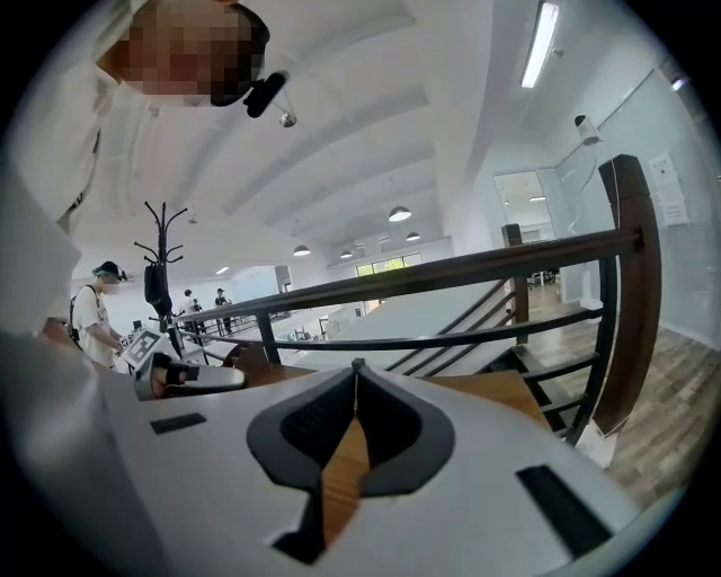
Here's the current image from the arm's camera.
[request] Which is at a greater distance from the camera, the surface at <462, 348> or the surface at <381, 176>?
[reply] The surface at <381, 176>, it's more distant.
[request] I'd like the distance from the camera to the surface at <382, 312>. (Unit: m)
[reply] It's roughly 2.20 meters from the lens.
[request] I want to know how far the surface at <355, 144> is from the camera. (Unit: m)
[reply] The surface at <355, 144> sits about 2.74 meters away.
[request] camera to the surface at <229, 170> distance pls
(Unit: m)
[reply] 2.51 meters.
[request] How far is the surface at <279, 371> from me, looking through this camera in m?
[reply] It's about 0.59 meters away.
